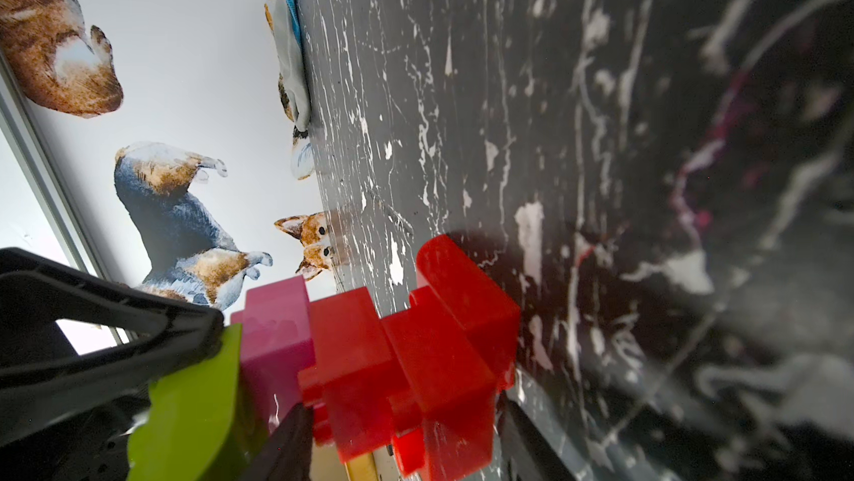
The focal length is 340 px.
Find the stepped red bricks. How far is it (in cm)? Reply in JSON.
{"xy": [426, 370], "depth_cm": 8.5}
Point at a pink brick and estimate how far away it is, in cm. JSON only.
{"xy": [276, 338], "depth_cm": 9.7}
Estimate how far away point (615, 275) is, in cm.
6.5
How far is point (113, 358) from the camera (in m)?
0.09
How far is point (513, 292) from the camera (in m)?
0.10
